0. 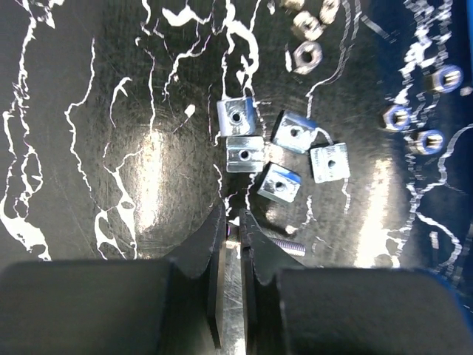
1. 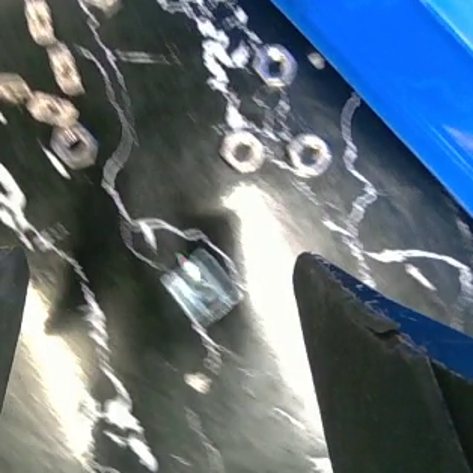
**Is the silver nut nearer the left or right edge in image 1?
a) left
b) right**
a)

